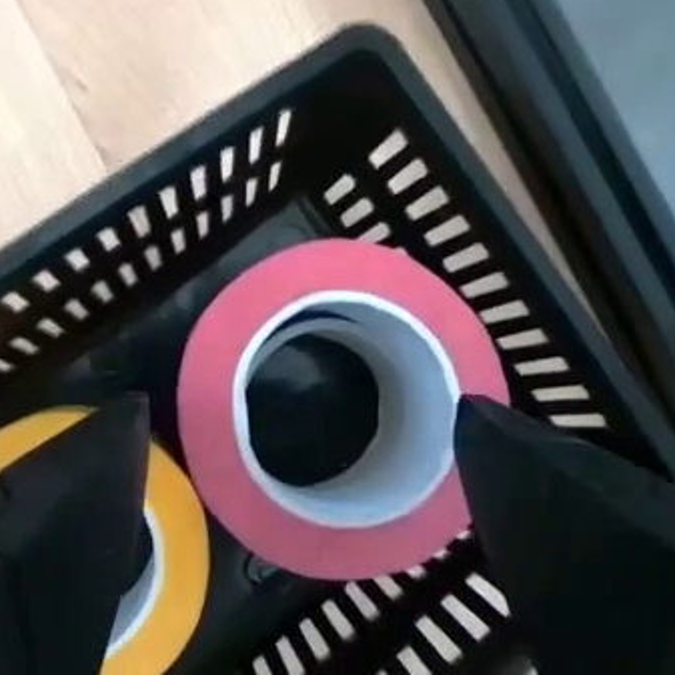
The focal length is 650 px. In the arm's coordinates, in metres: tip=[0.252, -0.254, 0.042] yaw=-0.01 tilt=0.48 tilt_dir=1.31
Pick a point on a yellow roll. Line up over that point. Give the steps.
Yellow roll: at (181, 535)
Where the gripper would land: (264, 410)
Gap right in the picture: about -0.020 m
Gap up in the picture: about -0.023 m
Picture right, in the arm's axes = (cos(yaw), sin(yaw)) = (cos(-0.01), sin(-0.01)) = (1.000, -0.010)
Picture up, in the arm's axes = (-sin(yaw), cos(yaw)) = (0.010, 1.000)
Move = gap right * picture right + gap up * picture up = -0.020 * (1.000, -0.010) + (-0.023) * (0.010, 1.000) = (-0.020, -0.023) m
Goal = tip + move = (0.252, -0.254) + (-0.020, -0.023) = (0.232, -0.277) m
Length of the move = sqrt((-0.020)^2 + (-0.023)^2) = 0.030 m
Lined up before moving (within 0.02 m)? 0.030 >= 0.02, so no
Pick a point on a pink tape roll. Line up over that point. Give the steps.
Pink tape roll: at (209, 445)
Where the gripper would land: (264, 410)
Gap right in the picture: about -0.016 m
Gap up in the picture: about -0.004 m
Picture right, in the arm's axes = (cos(yaw), sin(yaw)) = (cos(-0.01), sin(-0.01)) = (1.000, -0.010)
Picture up, in the arm's axes = (-sin(yaw), cos(yaw)) = (0.010, 1.000)
Move = gap right * picture right + gap up * picture up = -0.016 * (1.000, -0.010) + (-0.004) * (0.010, 1.000) = (-0.016, -0.004) m
Goal = tip + move = (0.252, -0.254) + (-0.016, -0.004) = (0.236, -0.258) m
Length of the move = sqrt((-0.016)^2 + (-0.004)^2) = 0.016 m
Lined up before moving (within 0.02 m)? 0.016 < 0.02, so yes
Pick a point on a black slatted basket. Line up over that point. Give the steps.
Black slatted basket: at (29, 387)
Where the gripper would land: (264, 410)
Gap right in the picture: about -0.055 m
Gap up in the picture: about 0.005 m
Picture right, in the arm's axes = (cos(yaw), sin(yaw)) = (cos(-0.01), sin(-0.01)) = (1.000, -0.010)
Picture up, in the arm's axes = (-sin(yaw), cos(yaw)) = (0.010, 1.000)
Move = gap right * picture right + gap up * picture up = -0.055 * (1.000, -0.010) + 0.005 * (0.010, 1.000) = (-0.055, 0.006) m
Goal = tip + move = (0.252, -0.254) + (-0.055, 0.006) = (0.197, -0.248) m
Length of the move = sqrt((-0.055)^2 + 0.006^2) = 0.055 m
Lined up before moving (within 0.02 m)? 0.055 >= 0.02, so no
